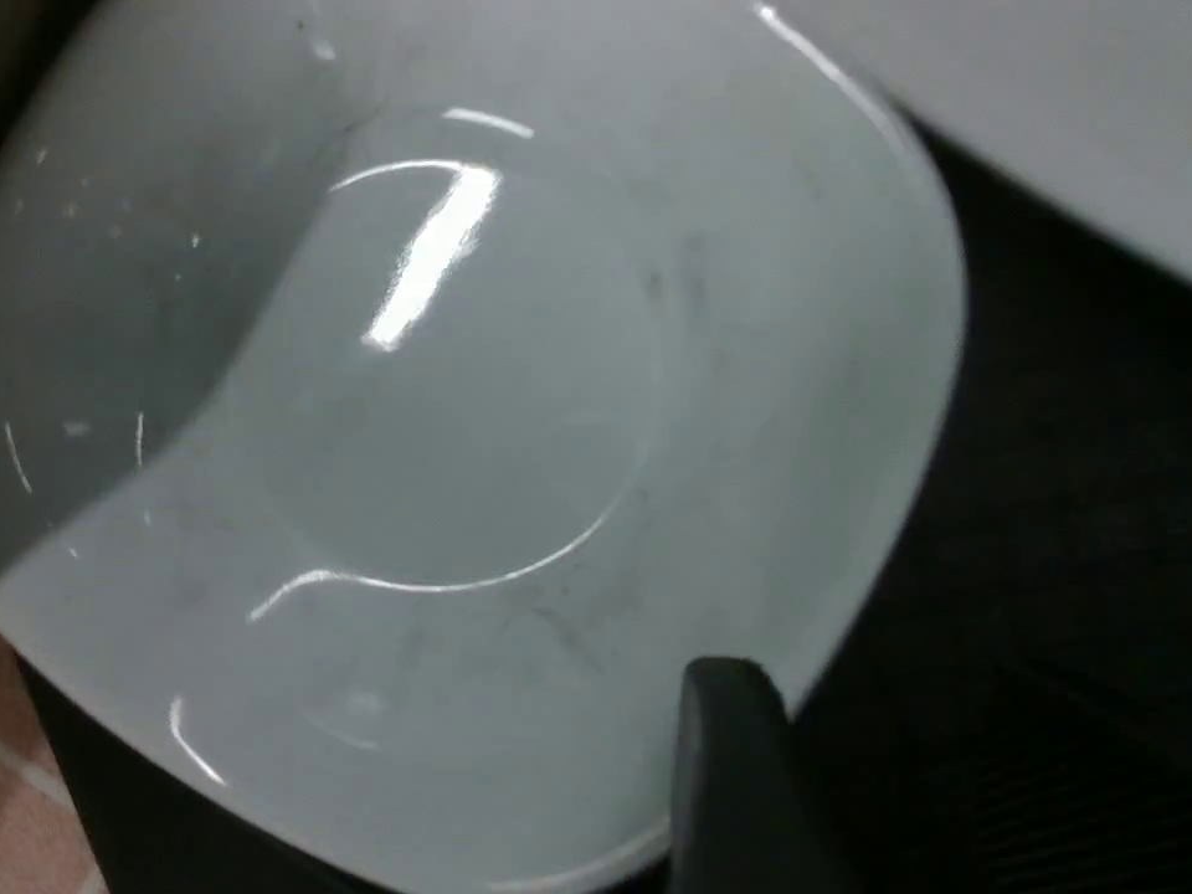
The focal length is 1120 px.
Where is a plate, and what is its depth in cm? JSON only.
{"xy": [443, 339], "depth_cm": 16.4}
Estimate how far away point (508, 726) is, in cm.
15.2
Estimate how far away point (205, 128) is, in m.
0.161
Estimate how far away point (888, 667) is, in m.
0.163
